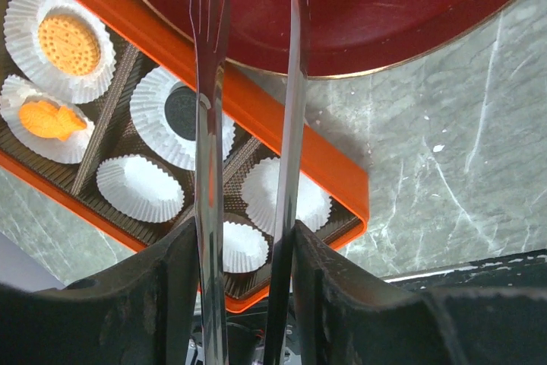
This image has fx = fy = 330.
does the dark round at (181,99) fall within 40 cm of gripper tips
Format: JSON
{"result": true}
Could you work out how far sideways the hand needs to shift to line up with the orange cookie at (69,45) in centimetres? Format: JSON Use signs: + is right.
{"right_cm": -15.0}
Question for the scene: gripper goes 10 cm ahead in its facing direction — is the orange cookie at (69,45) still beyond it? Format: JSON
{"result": true}
